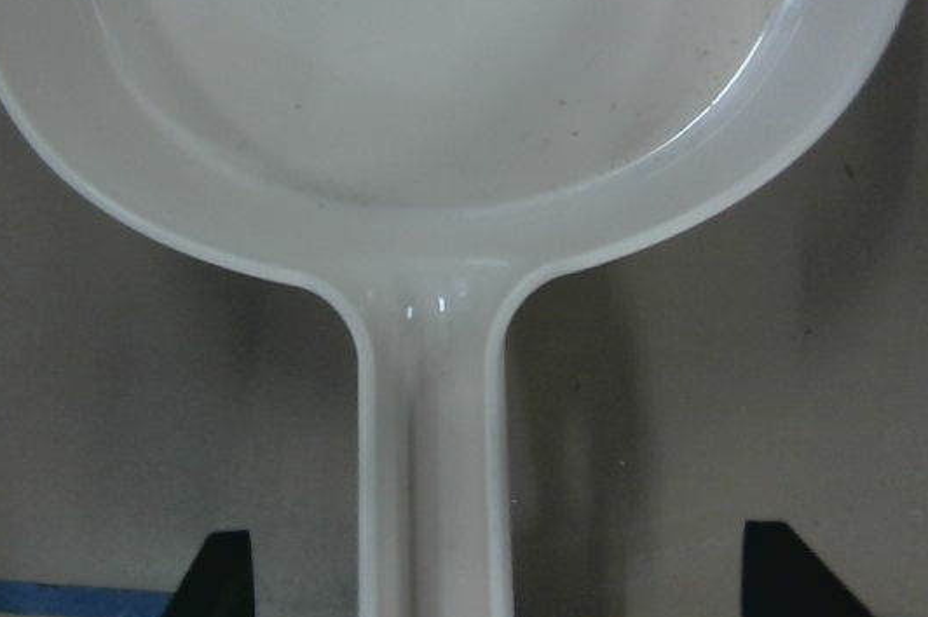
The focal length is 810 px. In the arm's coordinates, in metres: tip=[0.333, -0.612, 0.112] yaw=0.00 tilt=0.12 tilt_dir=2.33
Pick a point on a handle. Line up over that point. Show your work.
Handle: pixel (440, 501)
Where the gripper would land: (493, 491)
Gap right in the picture ≈ -0.013 m
Gap up in the picture ≈ -0.002 m
Picture right, in the arm's axes = (cos(yaw), sin(yaw)) = (cos(0.00), sin(0.00)) = (1.000, 0.000)
Picture up, in the arm's axes = (-sin(yaw), cos(yaw)) = (0.000, 1.000)
Move = gap right × picture right + gap up × picture up = -0.013 × (1.000, 0.000) + (-0.002) × (0.000, 1.000) = (-0.013, -0.002) m
New position = tip + move = (0.333, -0.612) + (-0.013, -0.002) = (0.320, -0.614) m
Distance to move = √((-0.013)² + (-0.002)²) = 0.013 m
Lined up before moving (within 0.02 m)? 0.013 < 0.02, so yes
